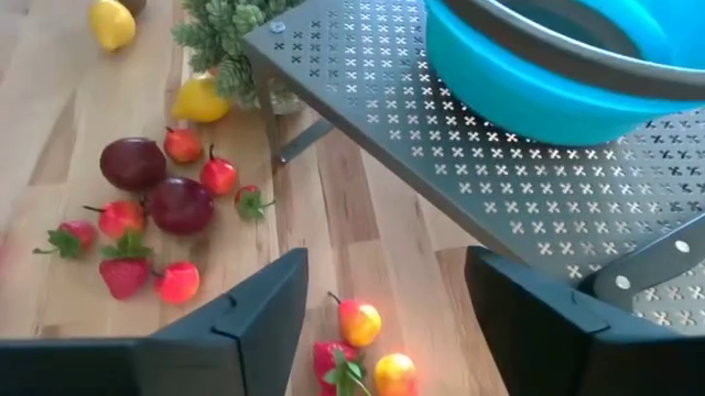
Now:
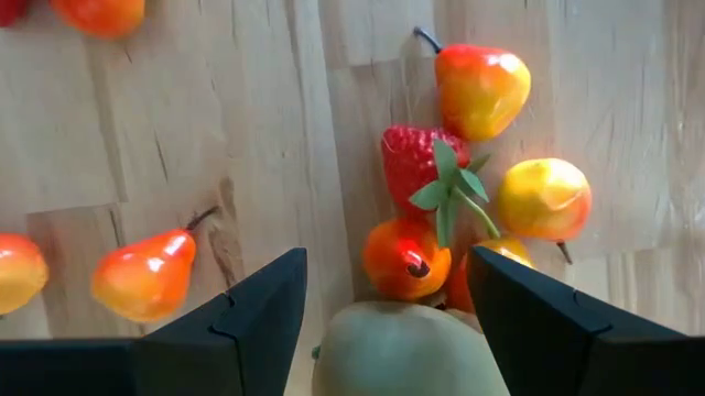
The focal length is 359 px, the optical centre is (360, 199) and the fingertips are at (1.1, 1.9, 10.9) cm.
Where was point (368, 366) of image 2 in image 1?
out of view
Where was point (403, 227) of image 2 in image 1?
[323, 394]
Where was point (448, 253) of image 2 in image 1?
out of view
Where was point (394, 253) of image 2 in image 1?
out of view
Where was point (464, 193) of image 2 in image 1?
[351, 374]
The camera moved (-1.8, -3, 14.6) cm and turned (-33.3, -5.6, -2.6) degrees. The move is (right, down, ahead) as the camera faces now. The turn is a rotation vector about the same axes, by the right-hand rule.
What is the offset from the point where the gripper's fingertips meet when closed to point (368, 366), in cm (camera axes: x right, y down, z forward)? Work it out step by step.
In image 1: out of view, so can't triangulate
Depth ≈ 10.6 cm
Right of the camera = (x - centre x) * depth / focal length = (368 - 360) * 10.6 / 359 = 0.2 cm
Down from the camera = (y - centre y) * depth / focal length = (366 - 199) * 10.6 / 359 = 4.9 cm
From the fingertips = (right, down, depth) - fingertips = (0.2, 4.9, 10.6) - (1.1, 1.9, 10.9) = (-0.9, 3.0, -0.3) cm
Is that point where the fingertips would close? no
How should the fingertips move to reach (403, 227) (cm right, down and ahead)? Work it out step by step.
In image 1: (323, 394)
Lens distortion: too large to triangulate
Depth ≈ 12.7 cm
Right of the camera = (x - centre x) * depth / focal length = (403 - 360) * 12.7 / 359 = 1.5 cm
Down from the camera = (y - centre y) * depth / focal length = (227 - 199) * 12.7 / 359 = 1.0 cm
From the fingertips = (right, down, depth) - fingertips = (1.5, 1.0, 12.7) - (1.1, 1.9, 10.9) = (0.4, -0.9, 1.8) cm
Is that point where the fingertips would close? no
